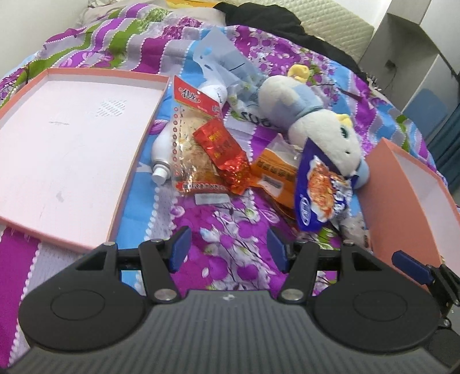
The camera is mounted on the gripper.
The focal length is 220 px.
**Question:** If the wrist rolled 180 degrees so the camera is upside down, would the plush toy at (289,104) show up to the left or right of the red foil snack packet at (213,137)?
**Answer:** left

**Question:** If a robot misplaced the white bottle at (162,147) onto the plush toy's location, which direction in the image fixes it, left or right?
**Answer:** left

